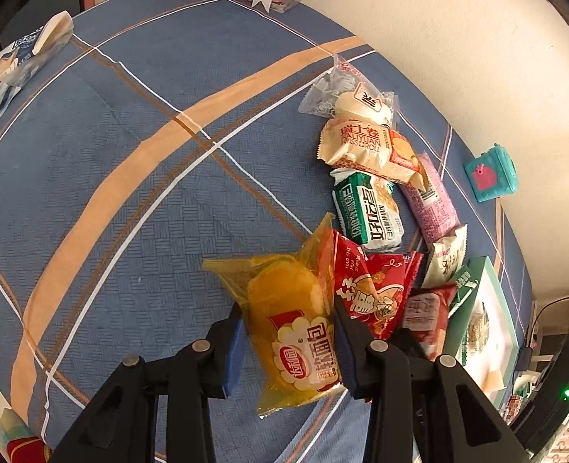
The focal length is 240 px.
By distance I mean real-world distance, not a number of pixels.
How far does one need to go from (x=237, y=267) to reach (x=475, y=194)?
40.8cm

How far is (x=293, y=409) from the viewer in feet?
0.458

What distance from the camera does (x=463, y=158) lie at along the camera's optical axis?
1.055ft

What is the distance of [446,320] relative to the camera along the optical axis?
146mm

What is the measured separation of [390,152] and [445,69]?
34.6 cm

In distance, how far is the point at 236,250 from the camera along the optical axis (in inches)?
6.14

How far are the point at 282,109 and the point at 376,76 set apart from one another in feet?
0.652

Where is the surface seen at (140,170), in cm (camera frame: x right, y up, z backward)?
(-10.2, 4.4, -14.3)

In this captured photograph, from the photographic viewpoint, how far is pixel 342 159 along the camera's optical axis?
0.172m

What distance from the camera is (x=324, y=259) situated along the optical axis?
11.5 cm

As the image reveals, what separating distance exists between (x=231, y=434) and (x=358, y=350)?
5.07 inches

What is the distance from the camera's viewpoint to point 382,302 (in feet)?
0.448

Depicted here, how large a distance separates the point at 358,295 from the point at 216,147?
14.4 cm

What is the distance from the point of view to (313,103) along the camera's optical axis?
197 millimetres

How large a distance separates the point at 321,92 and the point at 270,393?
23.7 cm

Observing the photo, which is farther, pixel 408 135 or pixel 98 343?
pixel 408 135

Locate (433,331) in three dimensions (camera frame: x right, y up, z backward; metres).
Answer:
(0.110, -0.073, -0.139)

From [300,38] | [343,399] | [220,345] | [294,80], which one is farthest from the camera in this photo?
[300,38]

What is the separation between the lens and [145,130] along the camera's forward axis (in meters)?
0.150

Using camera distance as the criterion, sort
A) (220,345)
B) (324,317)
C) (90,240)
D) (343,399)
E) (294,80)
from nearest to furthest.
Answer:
(220,345) < (324,317) < (90,240) < (343,399) < (294,80)

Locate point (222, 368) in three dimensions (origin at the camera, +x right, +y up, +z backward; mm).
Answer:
(-21, -45, -67)

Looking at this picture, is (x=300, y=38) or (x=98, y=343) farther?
(x=300, y=38)

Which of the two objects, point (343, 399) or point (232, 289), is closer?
point (232, 289)
